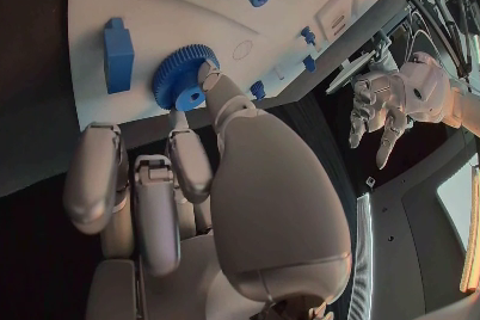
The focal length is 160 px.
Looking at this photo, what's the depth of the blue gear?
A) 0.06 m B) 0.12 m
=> B) 0.12 m
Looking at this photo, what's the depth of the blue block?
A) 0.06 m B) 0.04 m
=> A) 0.06 m
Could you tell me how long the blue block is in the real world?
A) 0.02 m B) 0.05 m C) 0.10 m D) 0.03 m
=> D) 0.03 m
